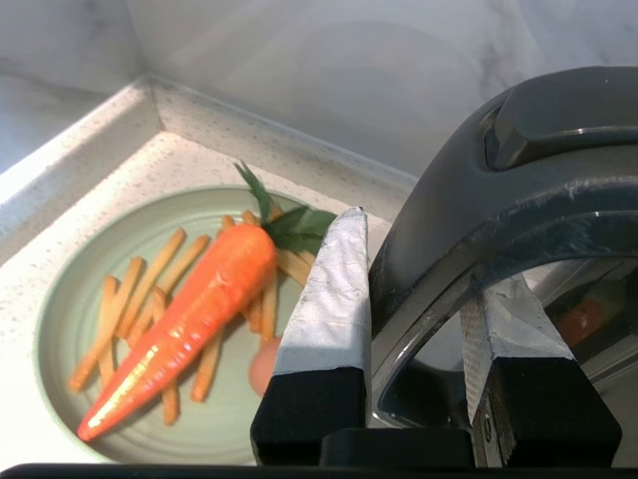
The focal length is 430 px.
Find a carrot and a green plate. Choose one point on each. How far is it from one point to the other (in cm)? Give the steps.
Carrot: pixel (234, 271), depth ≈ 26.2 cm
Green plate: pixel (207, 440), depth ≈ 24.5 cm
Offset in the image plane ≈ 9.6 cm
Depth offset = 26.2 − 24.5 = 1.7 cm
Distance = √(offset in the image plane² + depth offset²) = √(9.6² + 1.7²) = 9.7 cm
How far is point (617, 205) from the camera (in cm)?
8.0
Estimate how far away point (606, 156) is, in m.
0.084
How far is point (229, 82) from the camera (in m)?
0.348
